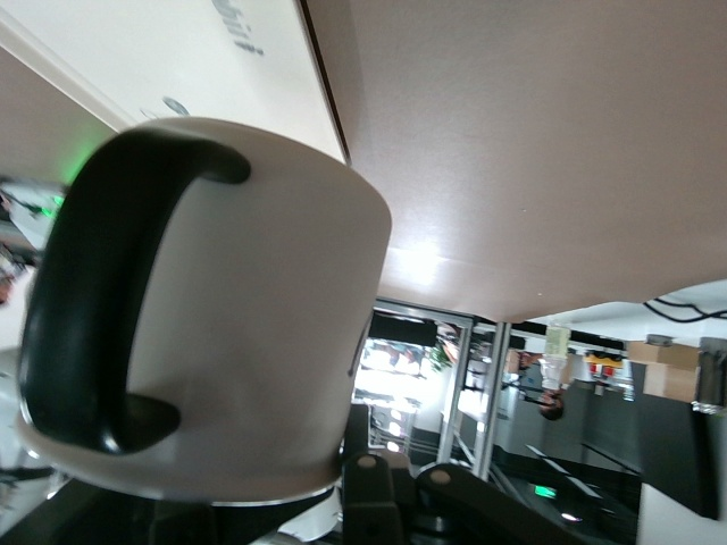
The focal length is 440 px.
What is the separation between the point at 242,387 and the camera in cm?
9.6

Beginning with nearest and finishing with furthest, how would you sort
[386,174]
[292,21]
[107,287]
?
[107,287], [292,21], [386,174]

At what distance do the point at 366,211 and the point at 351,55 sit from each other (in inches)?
6.73

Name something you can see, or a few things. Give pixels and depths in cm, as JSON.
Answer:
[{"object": "tray", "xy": [170, 45], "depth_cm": 27.3}, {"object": "cup", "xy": [250, 318], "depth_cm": 9.8}]

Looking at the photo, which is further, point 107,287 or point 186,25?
point 186,25

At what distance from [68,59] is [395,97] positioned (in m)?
0.240

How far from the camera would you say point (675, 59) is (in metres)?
0.207

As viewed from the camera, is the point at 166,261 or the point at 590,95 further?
the point at 590,95

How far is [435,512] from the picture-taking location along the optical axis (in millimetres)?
106

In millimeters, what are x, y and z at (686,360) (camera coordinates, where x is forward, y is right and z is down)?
(1247, 914, 238)

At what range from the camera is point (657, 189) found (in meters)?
0.339

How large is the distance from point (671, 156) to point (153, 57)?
1.147 feet

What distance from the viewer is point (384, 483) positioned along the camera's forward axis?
109 millimetres

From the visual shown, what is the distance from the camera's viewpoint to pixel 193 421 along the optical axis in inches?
3.58

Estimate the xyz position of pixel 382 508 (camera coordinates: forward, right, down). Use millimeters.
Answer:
(93, 3, 49)

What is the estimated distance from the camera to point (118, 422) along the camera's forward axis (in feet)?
0.226

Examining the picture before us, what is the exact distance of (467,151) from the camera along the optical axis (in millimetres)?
341

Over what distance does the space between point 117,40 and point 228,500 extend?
0.299m
